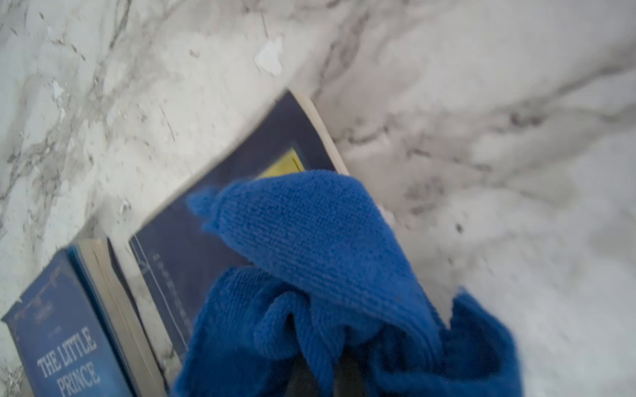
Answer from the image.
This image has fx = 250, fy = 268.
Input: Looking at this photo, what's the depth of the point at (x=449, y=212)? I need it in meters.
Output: Depth: 0.091 m.
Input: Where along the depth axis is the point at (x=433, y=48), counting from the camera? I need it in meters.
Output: Its depth is about 0.090 m.
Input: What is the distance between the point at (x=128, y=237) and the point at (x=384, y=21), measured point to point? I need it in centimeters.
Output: ~17.8 cm
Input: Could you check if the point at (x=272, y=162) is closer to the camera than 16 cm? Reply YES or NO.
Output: YES
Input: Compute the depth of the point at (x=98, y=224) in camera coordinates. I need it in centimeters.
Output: Roughly 16.7 cm from the viewpoint.
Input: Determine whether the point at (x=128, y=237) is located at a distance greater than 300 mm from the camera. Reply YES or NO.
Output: NO
